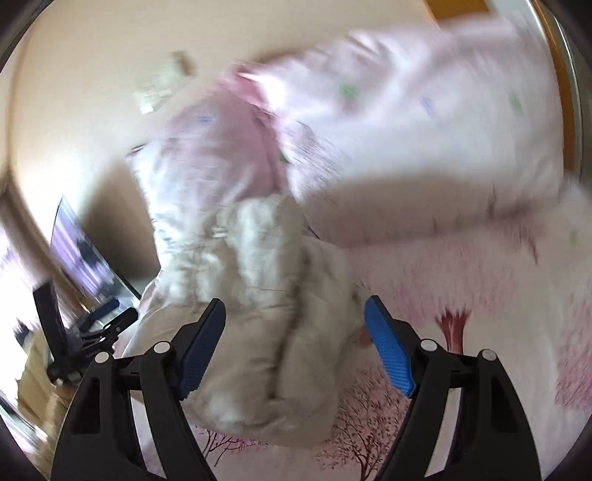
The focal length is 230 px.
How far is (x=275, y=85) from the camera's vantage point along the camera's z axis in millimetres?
311

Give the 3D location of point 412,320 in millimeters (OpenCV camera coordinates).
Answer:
(136, 93, 231)

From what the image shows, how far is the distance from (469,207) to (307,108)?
0.303 metres

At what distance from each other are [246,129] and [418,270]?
0.385 m

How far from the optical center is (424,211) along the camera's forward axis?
0.305 metres

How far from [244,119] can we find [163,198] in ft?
0.880

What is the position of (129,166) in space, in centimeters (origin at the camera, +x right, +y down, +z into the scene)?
(-53.3, -24.0, 56.4)

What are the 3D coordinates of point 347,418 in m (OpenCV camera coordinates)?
(0.053, 0.184, 0.180)

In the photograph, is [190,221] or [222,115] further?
[190,221]

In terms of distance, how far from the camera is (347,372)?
0.736 feet

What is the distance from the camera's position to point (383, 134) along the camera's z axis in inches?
11.17

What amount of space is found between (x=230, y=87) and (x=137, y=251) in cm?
77.4

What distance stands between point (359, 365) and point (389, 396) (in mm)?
54

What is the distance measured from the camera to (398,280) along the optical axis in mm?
286

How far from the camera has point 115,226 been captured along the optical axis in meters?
0.743

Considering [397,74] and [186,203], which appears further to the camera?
[186,203]

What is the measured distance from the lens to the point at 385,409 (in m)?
0.172

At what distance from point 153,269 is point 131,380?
0.961 m

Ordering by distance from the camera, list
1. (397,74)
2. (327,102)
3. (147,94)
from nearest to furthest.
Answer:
(397,74), (327,102), (147,94)

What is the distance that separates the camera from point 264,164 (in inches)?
16.50

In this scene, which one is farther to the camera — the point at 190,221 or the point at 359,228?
the point at 190,221

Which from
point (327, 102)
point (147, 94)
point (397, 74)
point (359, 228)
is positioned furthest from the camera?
point (147, 94)

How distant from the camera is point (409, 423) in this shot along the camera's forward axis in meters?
0.039
